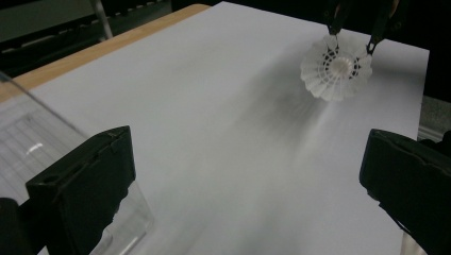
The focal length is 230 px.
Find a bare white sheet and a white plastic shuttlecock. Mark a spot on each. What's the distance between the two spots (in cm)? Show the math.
Bare white sheet: at (249, 149), depth ≈ 27.8 cm
White plastic shuttlecock: at (335, 66), depth ≈ 25.0 cm
Difference across the image ≈ 13.0 cm
Depth difference = 27.8 − 25.0 = 2.8 cm
Straight-line distance = √(difference across the image² + depth difference²) = √(13.0² + 2.8²) = 13.3 cm
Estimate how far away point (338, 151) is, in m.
0.28
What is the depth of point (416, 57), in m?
0.46
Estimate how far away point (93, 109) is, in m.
0.32
